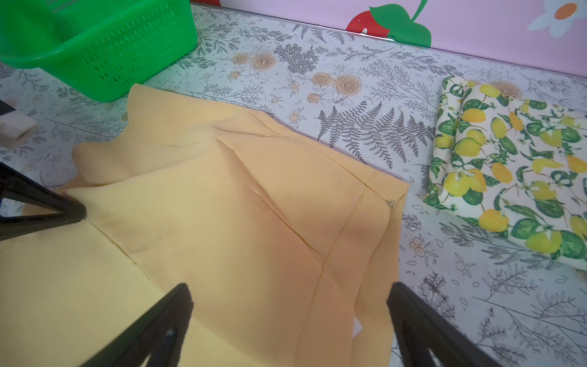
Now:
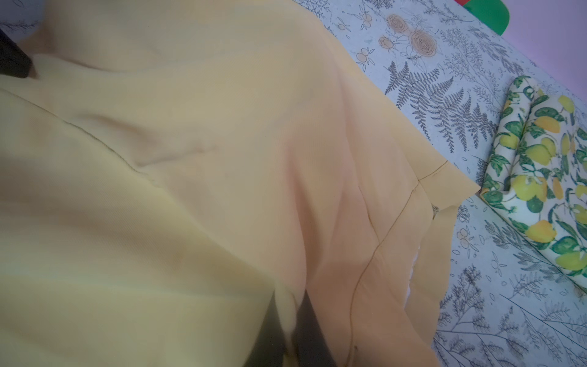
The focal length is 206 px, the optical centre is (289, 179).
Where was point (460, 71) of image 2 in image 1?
[388, 93]
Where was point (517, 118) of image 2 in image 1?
[448, 118]
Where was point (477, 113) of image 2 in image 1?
[412, 124]
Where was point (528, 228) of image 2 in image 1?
[478, 221]
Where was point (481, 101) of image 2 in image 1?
[414, 112]
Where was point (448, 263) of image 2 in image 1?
[405, 275]
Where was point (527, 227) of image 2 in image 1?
[477, 220]
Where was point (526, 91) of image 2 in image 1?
[452, 90]
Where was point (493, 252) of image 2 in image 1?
[456, 254]
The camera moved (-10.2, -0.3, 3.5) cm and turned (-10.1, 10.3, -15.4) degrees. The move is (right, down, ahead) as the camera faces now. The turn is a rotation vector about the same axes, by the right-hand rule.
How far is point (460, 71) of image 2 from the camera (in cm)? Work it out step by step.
Match in image 1: (388, 93)
Lens distortion: small, but non-square pixels can throw off triangulation
Depth by eye ≈ 27.3 cm
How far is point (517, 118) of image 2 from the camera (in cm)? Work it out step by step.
Match in image 1: (448, 118)
Lens distortion: small
Corrected for the turn = (448, 118) rotated by (10.1, -10.3, 15.4) degrees = (415, 124)
Parallax in x = 415 − 517 = -102 px
Pixels from centre = 415 − 289 = 126 px
Depth = (focal length × move right − pixels from centre × move ahead) ÷ parallax = (206 × (-10.2) − 126 × 3.5) ÷ (-102) = (-2101.2 − 441) ÷ (-102) = -2542.2 ÷ (-102) = 24.9 cm
